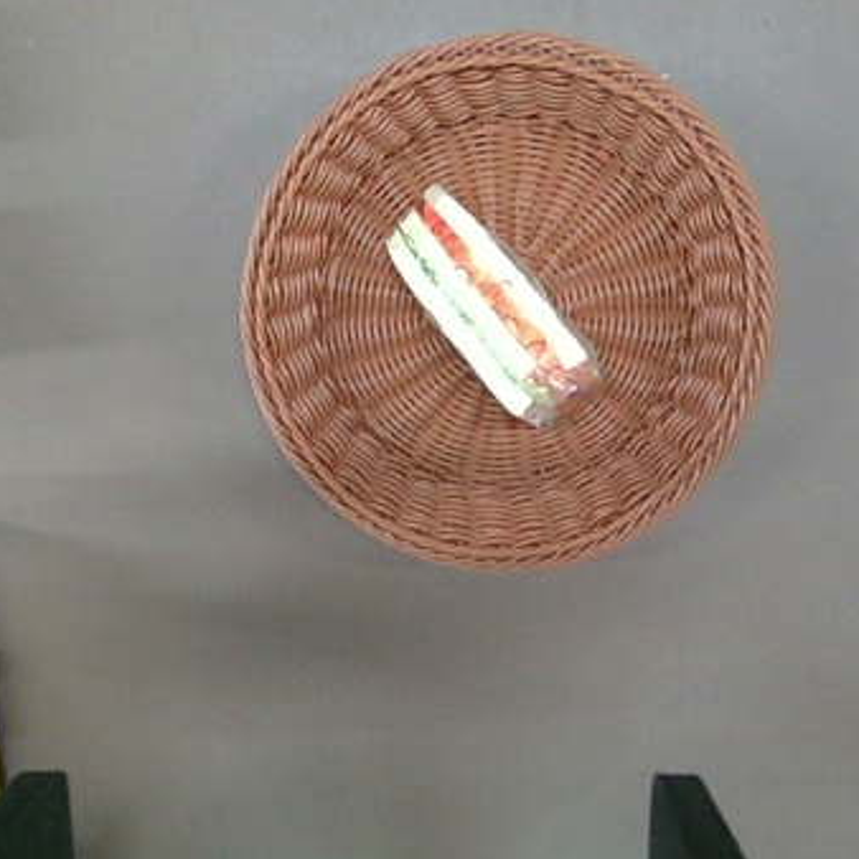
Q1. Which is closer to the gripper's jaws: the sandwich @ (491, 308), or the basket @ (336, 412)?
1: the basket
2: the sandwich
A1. 2

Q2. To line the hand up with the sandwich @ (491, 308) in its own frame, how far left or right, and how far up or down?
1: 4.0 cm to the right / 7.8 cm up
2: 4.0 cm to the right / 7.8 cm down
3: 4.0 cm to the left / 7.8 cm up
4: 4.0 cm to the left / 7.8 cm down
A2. 1

